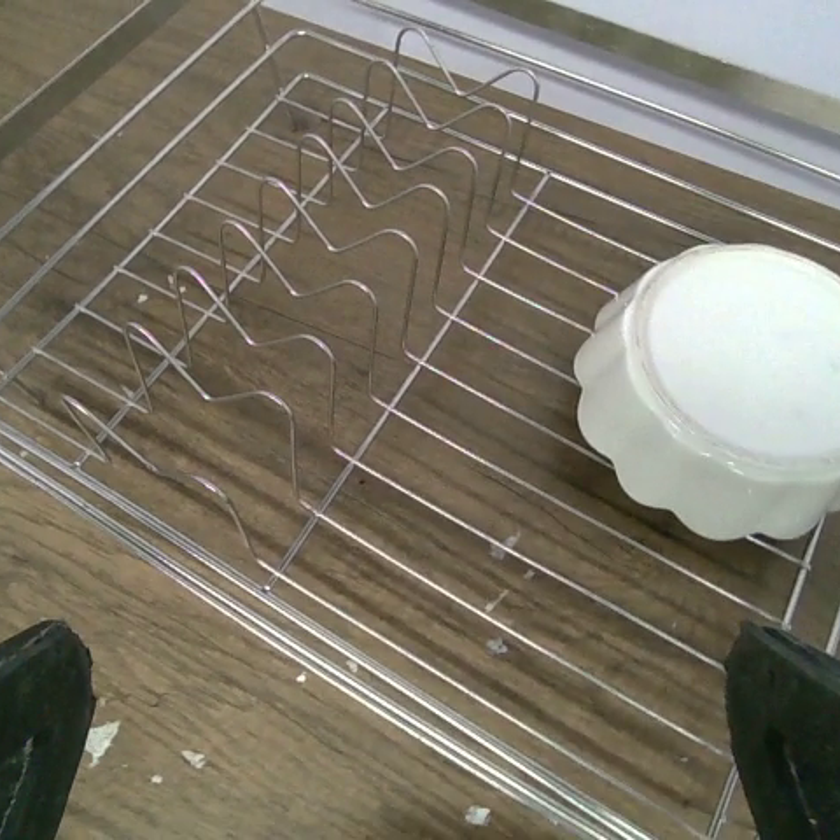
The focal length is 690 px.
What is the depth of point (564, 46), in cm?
40.4
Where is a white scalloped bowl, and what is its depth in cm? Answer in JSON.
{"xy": [742, 385], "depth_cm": 27.8}
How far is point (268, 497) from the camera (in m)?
0.332
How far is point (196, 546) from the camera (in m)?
0.319
